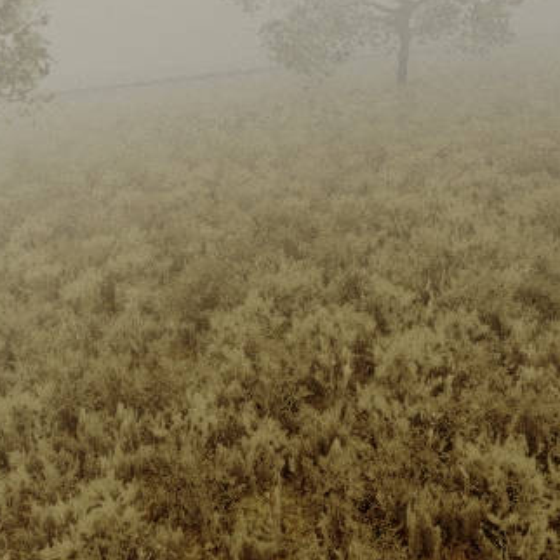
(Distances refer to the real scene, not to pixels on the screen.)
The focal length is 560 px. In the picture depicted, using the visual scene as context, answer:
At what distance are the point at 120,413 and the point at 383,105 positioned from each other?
1695 centimetres

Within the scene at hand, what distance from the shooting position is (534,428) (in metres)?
4.70

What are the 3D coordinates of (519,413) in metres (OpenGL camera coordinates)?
(1.73, -0.92, -4.59)

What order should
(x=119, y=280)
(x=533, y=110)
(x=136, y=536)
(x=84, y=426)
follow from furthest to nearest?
1. (x=533, y=110)
2. (x=119, y=280)
3. (x=84, y=426)
4. (x=136, y=536)

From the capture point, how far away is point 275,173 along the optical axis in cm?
1231

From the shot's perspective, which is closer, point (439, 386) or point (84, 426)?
point (84, 426)

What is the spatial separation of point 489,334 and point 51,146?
14012 mm

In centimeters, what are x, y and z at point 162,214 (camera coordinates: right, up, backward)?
(-210, 119, -964)

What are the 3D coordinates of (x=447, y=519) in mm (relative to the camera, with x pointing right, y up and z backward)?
(1080, -1537, -4204)

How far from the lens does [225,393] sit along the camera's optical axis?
17.2ft

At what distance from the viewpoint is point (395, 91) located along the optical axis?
22.4 metres

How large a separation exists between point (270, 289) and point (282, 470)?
231 cm

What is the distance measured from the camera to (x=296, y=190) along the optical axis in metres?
10.5

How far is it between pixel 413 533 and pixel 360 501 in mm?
486

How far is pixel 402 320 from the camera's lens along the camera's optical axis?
6.94 metres

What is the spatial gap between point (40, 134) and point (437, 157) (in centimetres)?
1367

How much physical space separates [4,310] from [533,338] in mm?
5764

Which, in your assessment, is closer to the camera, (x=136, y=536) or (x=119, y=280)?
(x=136, y=536)

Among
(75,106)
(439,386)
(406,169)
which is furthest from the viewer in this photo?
(75,106)

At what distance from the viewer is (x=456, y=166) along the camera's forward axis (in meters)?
12.0

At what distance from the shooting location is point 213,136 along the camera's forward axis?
15.7 m

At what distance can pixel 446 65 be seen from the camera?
32723 mm
